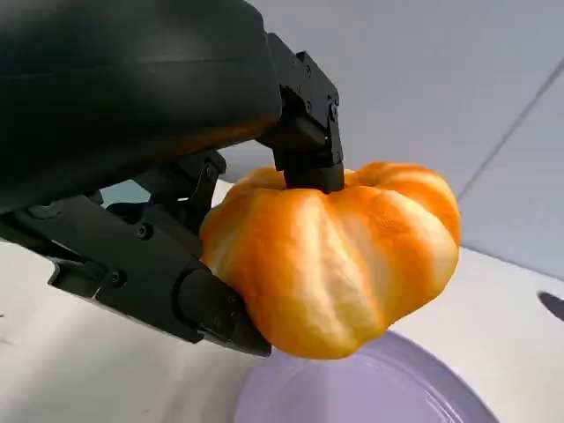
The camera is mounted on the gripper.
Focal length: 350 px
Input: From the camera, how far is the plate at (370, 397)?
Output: 0.252 m
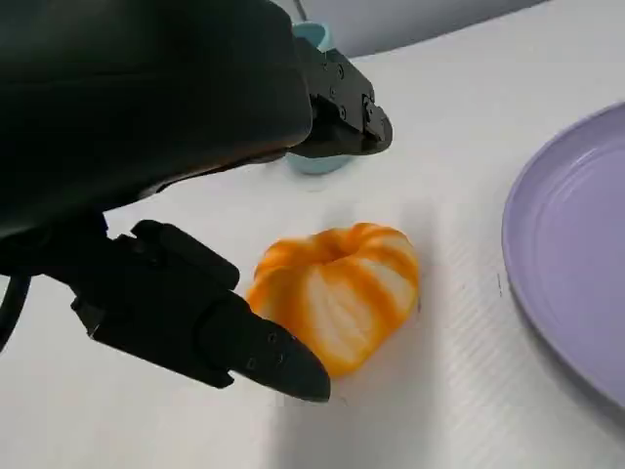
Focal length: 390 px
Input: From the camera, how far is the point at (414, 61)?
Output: 0.371 m
